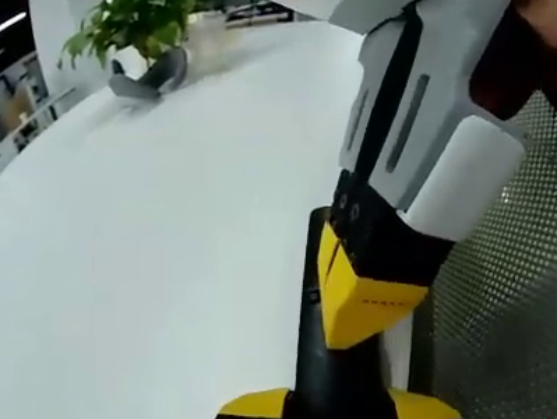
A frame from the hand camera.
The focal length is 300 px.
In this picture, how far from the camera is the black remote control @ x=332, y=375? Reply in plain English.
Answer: The black remote control @ x=332, y=375 sits about 3.9 inches away.
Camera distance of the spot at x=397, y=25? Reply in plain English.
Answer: 3.4 inches or so.
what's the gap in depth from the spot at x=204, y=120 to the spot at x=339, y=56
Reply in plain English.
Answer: By about 6.7 inches.
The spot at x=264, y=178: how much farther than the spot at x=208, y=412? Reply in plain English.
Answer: The gap is 5.0 inches.
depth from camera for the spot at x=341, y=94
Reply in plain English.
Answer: 14.2 inches or so.
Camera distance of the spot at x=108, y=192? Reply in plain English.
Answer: 11.3 inches from the camera.
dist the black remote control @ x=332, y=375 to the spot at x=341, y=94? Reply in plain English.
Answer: The distance is about 13.5 inches.
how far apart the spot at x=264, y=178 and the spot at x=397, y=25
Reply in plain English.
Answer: About 6.6 inches apart.
